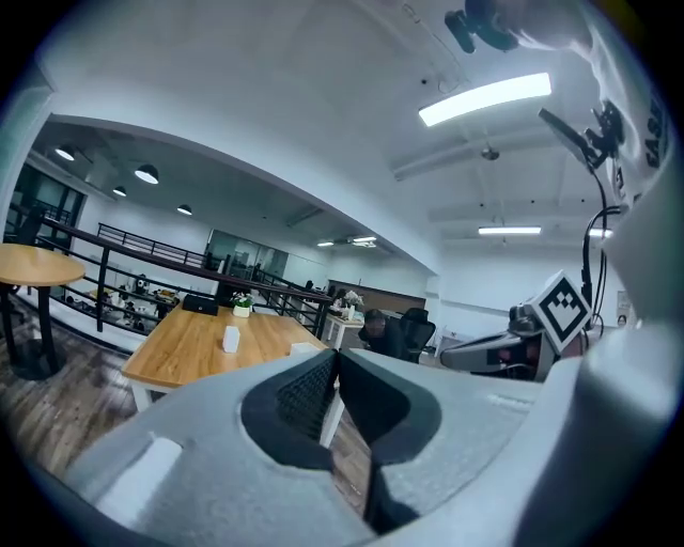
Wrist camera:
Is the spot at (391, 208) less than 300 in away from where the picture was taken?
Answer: yes
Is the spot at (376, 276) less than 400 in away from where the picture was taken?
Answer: yes
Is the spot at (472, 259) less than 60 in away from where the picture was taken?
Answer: no
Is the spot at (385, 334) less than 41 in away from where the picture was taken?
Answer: no
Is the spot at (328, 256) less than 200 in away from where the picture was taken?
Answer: no
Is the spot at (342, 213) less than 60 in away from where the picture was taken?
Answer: no
